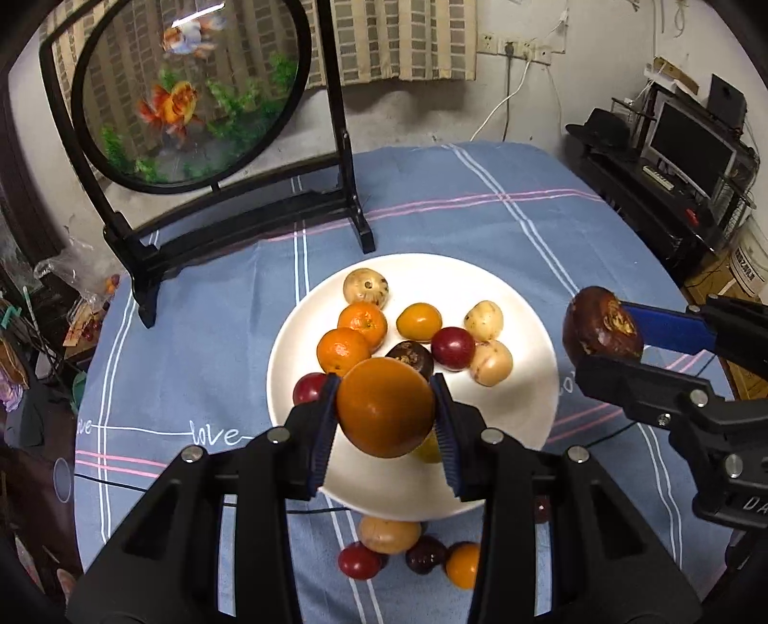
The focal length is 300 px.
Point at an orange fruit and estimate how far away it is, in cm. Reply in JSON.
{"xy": [342, 347], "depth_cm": 22.3}
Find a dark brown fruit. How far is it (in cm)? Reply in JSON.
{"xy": [595, 326], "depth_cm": 8.5}
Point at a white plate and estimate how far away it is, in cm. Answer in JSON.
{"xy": [403, 488], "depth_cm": 19.6}
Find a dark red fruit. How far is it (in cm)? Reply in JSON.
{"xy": [307, 389], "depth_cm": 21.9}
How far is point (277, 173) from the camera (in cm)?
32.3
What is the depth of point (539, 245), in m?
0.343
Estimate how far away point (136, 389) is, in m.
0.257
